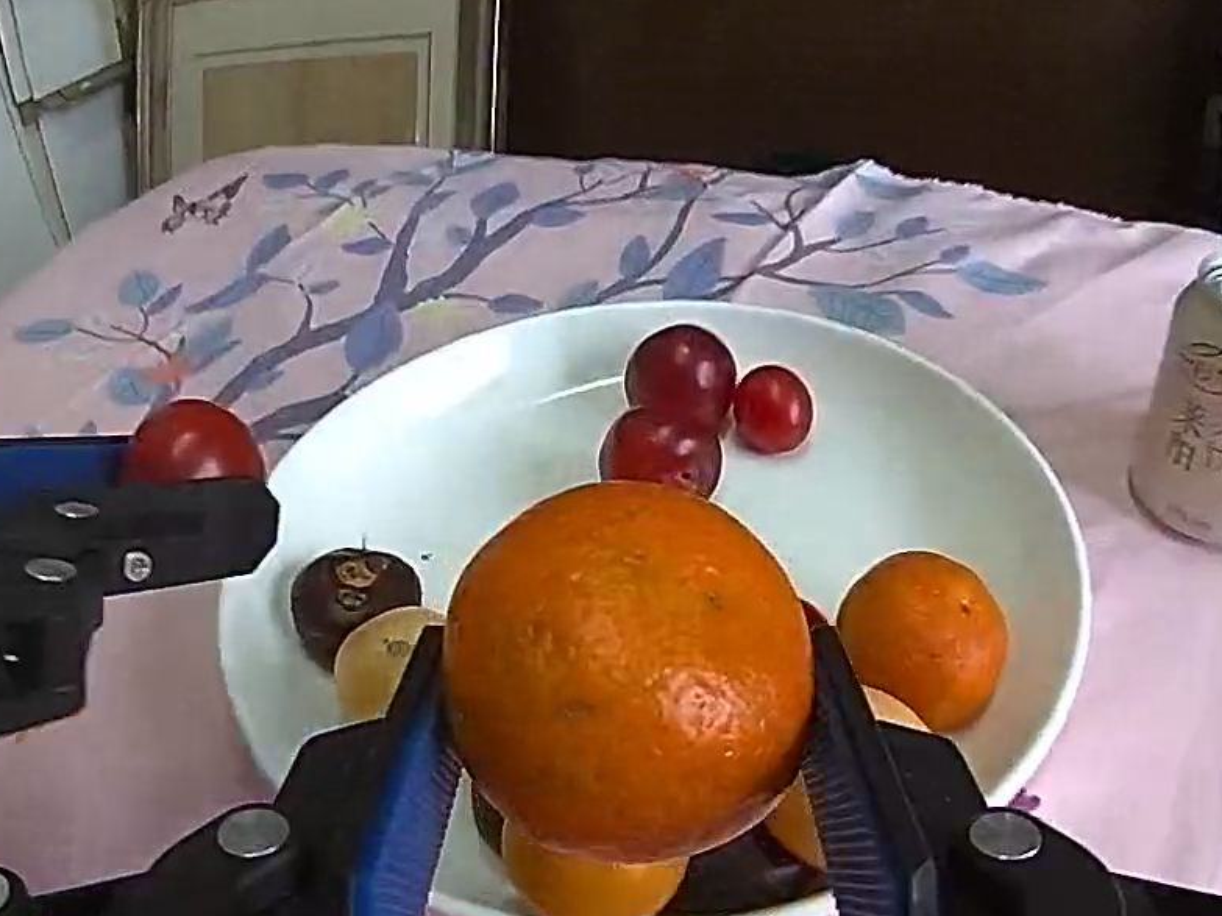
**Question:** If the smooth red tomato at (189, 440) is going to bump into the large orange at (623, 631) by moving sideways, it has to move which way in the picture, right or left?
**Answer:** right

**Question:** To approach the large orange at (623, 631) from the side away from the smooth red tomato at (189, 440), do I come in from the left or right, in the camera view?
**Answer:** right

